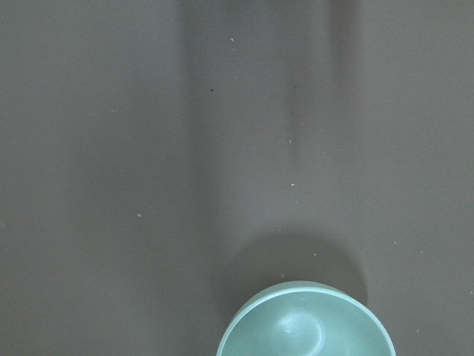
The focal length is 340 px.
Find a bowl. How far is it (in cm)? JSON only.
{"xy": [297, 318], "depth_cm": 30.3}
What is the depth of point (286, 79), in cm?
28.2
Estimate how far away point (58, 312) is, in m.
0.309
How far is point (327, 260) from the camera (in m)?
0.299
